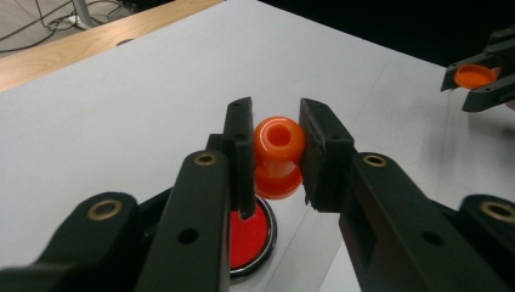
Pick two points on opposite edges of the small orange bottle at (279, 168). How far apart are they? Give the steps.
Real size ≈ 3.1 cm
Edge pixels: (279, 117), (279, 198)
Apparent size = 198 - 117 = 81 px
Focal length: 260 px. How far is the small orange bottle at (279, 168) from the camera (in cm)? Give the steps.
Distance = focal length × real size / apparent size = 260 × 3.1 / 81 = 10.0 cm
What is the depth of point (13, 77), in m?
0.288
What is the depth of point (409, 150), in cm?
26.8
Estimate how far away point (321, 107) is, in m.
0.096
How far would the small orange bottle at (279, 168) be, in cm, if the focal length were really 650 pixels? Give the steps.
Distance = focal length × real size / apparent size = 650 × 3.1 / 81 = 24.9 cm
